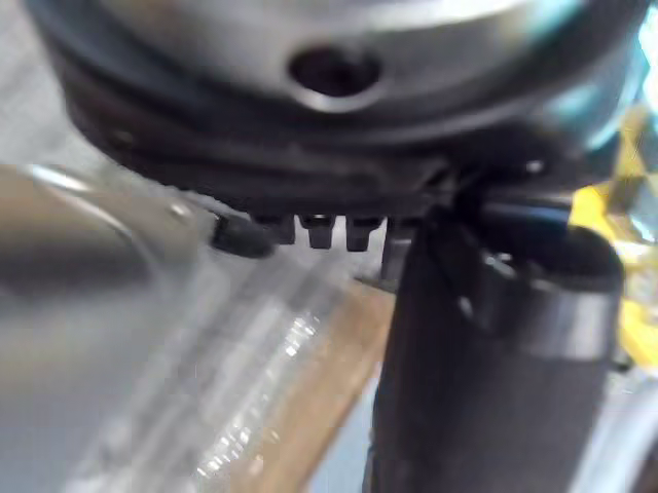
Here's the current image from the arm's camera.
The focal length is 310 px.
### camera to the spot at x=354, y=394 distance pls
About 46.8 centimetres.

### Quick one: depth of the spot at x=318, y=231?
Depth: 11.6 centimetres.

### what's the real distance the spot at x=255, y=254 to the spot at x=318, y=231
About 48.0 centimetres.

